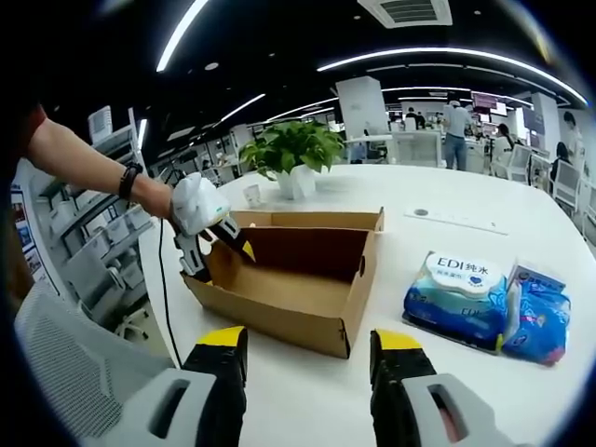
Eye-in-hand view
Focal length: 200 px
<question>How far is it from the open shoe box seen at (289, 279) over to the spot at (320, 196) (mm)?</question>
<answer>449</answer>
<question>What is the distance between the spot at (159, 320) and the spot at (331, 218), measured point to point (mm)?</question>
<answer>467</answer>
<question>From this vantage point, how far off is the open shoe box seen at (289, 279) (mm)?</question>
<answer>355</answer>
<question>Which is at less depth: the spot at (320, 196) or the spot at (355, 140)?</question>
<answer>spot at (320, 196)</answer>
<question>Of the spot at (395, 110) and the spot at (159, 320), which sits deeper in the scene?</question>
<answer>spot at (395, 110)</answer>
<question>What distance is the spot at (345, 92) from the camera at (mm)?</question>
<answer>4332</answer>
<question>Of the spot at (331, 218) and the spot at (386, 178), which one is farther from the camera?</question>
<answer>spot at (386, 178)</answer>
